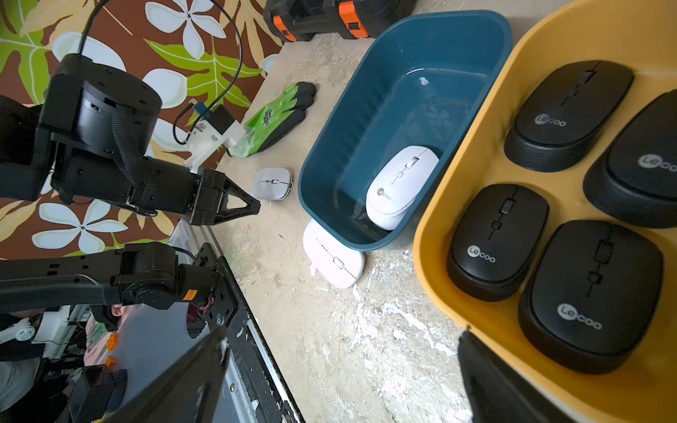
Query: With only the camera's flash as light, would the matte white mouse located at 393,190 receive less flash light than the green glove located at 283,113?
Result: no
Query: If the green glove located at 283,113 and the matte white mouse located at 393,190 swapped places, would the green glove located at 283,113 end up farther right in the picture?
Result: yes
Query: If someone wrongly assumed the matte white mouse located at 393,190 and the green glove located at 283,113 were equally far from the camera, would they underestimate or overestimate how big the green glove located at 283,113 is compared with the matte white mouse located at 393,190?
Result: underestimate
